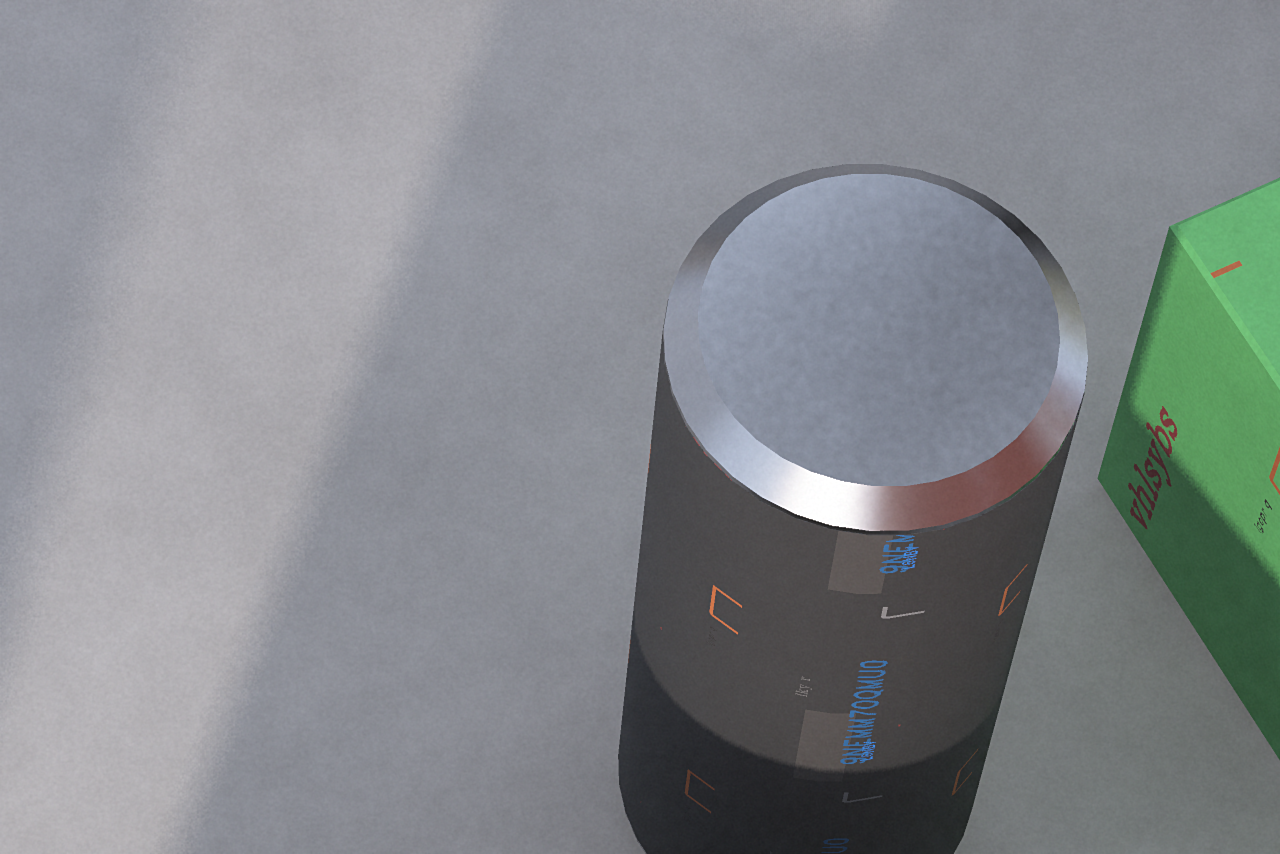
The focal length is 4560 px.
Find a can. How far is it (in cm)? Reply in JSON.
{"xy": [842, 514], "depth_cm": 55.4}
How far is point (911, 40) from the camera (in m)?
0.747
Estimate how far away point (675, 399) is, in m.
0.563
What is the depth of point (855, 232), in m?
0.571
